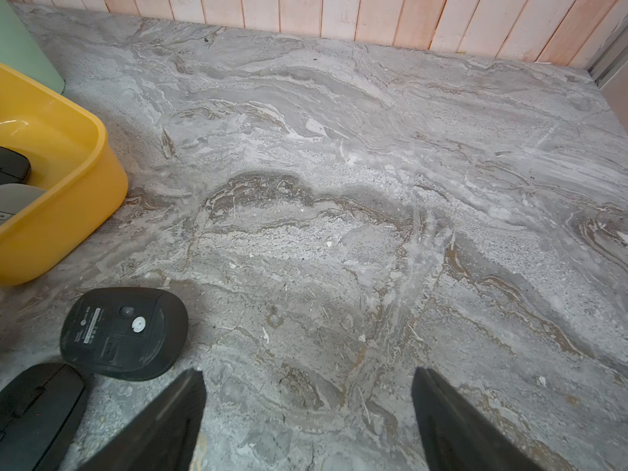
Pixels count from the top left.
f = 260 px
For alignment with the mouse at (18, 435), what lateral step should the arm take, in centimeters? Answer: 18.5 cm left
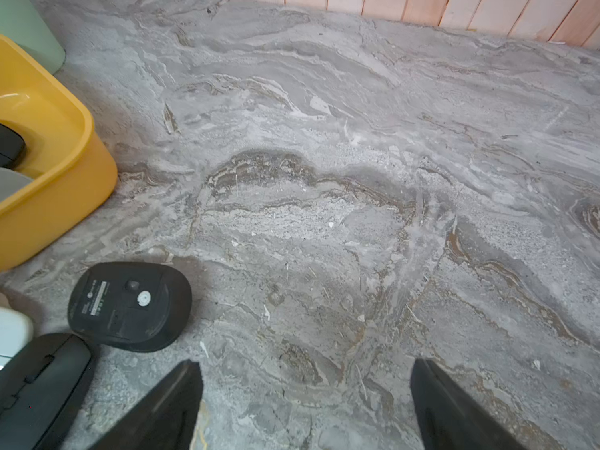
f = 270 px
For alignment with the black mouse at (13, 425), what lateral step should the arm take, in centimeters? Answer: 18.8 cm left
